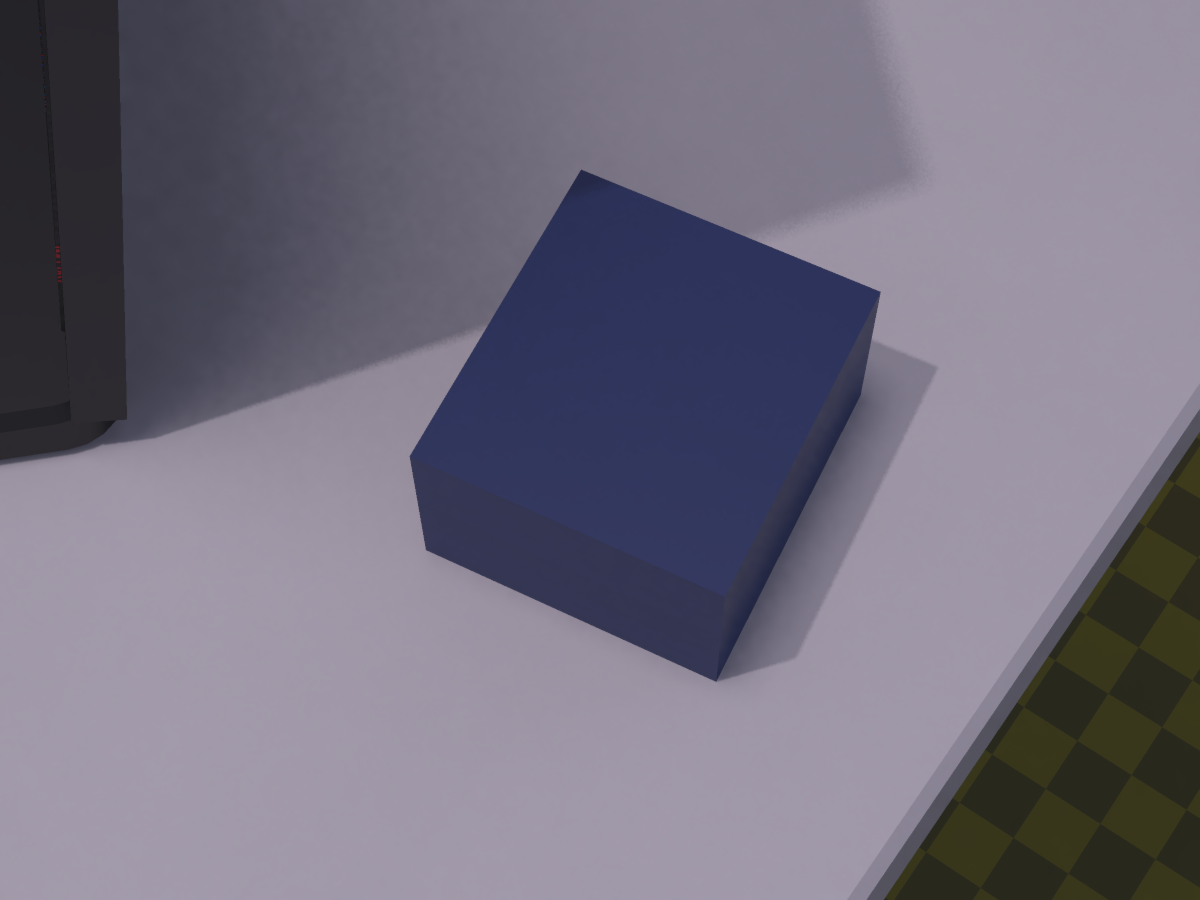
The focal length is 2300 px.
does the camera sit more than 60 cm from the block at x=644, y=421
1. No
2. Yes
1
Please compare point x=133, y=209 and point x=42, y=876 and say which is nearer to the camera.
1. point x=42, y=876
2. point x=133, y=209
1
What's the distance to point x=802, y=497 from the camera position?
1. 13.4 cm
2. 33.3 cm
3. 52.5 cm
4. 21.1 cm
2
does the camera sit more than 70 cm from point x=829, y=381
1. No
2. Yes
1
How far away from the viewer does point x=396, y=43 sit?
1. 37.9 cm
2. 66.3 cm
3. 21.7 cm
1
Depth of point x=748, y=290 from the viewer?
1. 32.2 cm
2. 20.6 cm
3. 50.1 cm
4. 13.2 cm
1
